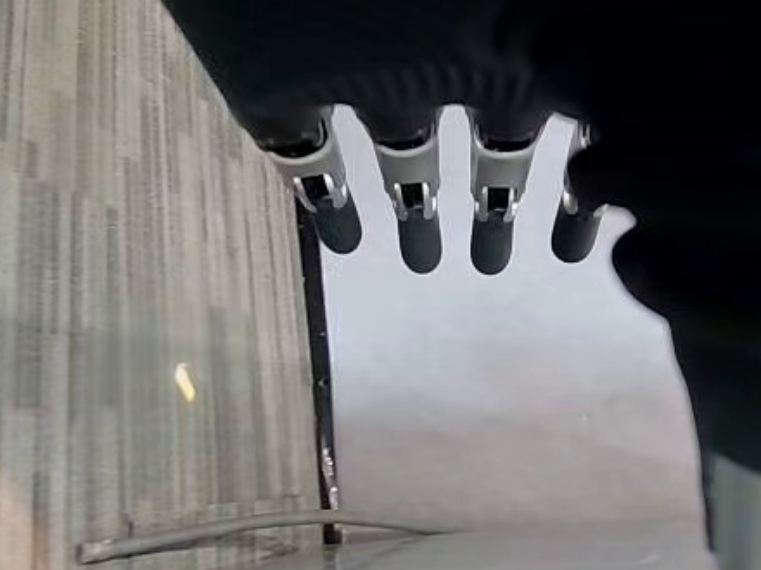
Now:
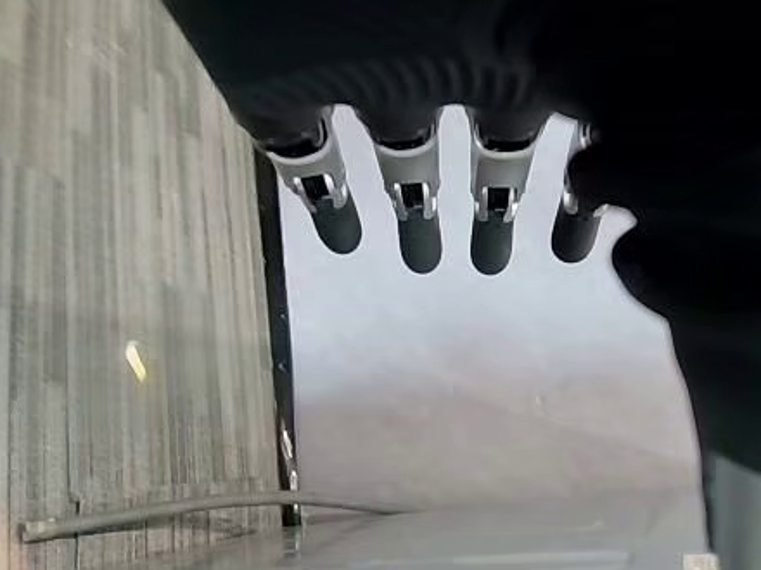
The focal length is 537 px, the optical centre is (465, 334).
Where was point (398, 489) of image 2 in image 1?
[438, 507]
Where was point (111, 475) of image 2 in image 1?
[162, 496]
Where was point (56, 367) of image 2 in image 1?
[111, 390]
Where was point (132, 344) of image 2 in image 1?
[181, 366]
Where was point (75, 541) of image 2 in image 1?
[128, 562]
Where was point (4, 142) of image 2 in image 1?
[60, 174]
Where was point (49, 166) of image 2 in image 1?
[102, 195]
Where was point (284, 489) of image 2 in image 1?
[325, 508]
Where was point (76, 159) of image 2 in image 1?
[128, 187]
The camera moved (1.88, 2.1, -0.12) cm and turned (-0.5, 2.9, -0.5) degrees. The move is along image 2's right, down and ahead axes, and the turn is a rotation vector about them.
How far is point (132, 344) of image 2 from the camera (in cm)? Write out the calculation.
Match in image 1: (181, 366)
Lens distortion: small
Corrected for the turn = (181, 366) rotated by (0.5, -2.9, 0.5) degrees = (145, 359)
Parallax in y = 359 − 344 = 15 px
Pixels from centre = 359 − 334 = 25 px
Depth = (focal length × move down − pixels from centre × move ahead) ÷ parallax = (537 × 2.1 − 25 × (-0.12)) ÷ 15 = (1127.7 − (-3)) ÷ 15 = 1130.7 ÷ 15 = 75.4 cm
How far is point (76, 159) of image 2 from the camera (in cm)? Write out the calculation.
Match in image 1: (128, 187)
Lens distortion: small
Corrected for the turn = (128, 187) rotated by (0.5, -2.9, 0.5) degrees = (89, 174)
Parallax in y = 174 − 159 = 15 px
Pixels from centre = 174 − 334 = -160 px
Depth = (focal length × move down − pixels from centre × move ahead) ÷ parallax = (537 × 2.1 − (-160) × (-0.12)) ÷ 15 = (1127.7 − 19.2) ÷ 15 = 1108.5 ÷ 15 = 73.9 cm
